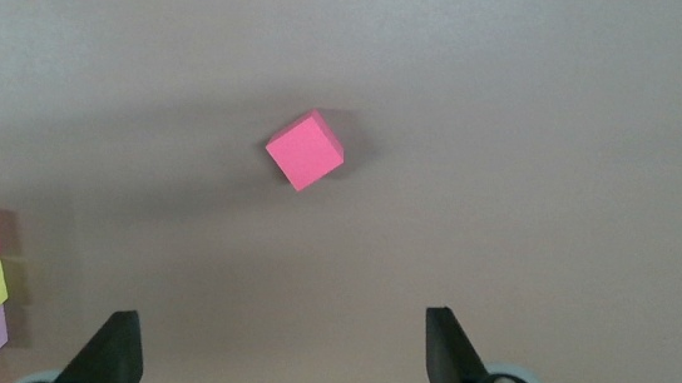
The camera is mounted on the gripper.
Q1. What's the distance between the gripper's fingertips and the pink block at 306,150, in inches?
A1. 13.8 inches

